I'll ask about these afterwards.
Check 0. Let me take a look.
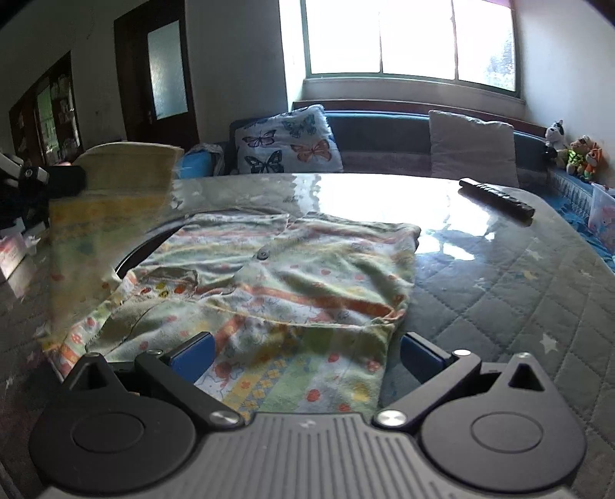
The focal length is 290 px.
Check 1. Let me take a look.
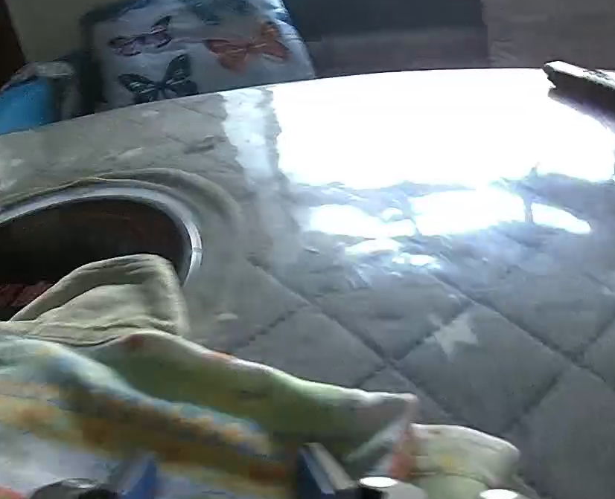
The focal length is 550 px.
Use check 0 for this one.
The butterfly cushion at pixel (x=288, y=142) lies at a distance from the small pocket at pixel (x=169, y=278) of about 1.5 metres.
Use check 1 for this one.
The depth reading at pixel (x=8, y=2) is 1.9 metres.
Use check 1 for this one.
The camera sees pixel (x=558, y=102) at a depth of 0.4 metres.
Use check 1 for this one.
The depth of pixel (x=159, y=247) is 0.3 metres.
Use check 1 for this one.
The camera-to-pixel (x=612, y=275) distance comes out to 0.2 metres.
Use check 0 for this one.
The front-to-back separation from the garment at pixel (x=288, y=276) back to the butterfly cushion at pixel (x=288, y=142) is 1.3 metres.
